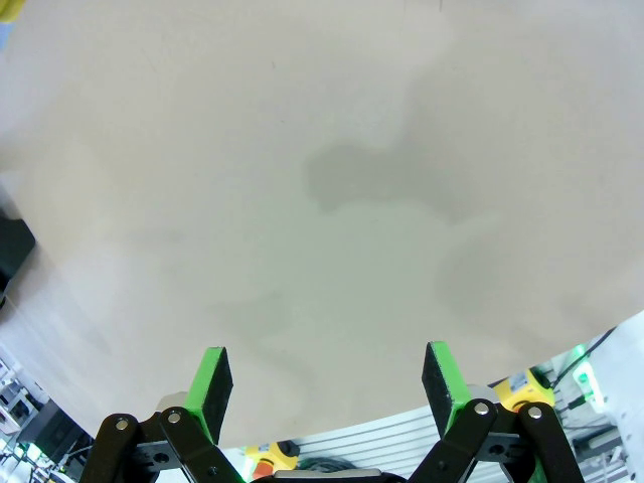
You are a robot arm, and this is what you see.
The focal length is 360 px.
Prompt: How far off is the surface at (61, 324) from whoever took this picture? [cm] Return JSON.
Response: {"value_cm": 43.3}

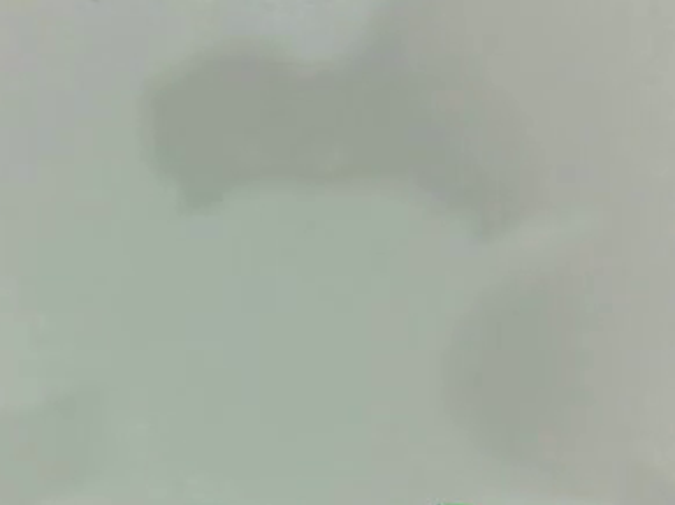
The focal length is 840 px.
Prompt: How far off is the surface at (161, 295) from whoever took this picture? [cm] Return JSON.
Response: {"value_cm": 27.8}

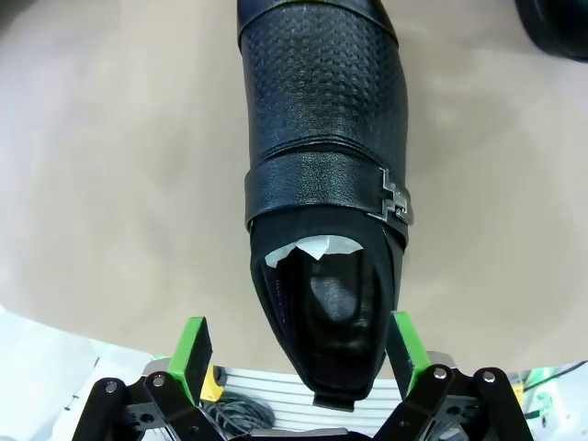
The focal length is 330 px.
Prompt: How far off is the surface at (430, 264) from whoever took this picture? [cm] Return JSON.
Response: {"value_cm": 22.5}

